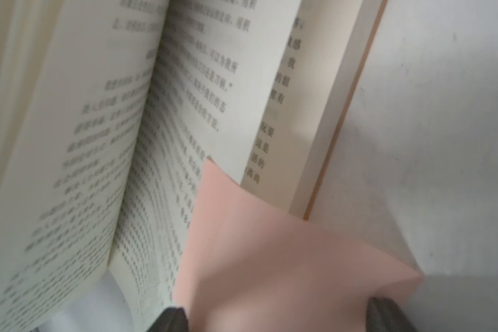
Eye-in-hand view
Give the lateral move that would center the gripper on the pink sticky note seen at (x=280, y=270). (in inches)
Right: 0.4 in.
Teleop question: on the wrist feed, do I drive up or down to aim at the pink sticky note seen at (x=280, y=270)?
Up.
